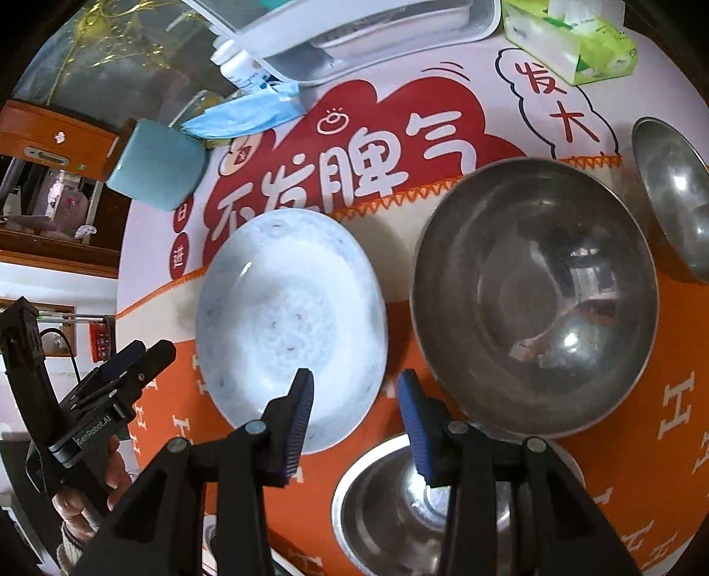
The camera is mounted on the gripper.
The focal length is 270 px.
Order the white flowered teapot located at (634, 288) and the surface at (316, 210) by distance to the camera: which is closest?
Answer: White flowered teapot not visible
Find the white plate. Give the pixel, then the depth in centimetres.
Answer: (288, 319), 20.5 cm
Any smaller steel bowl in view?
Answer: Yes
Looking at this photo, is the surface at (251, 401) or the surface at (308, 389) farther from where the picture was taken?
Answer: The surface at (251, 401)
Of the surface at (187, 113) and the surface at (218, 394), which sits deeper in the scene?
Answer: The surface at (187, 113)
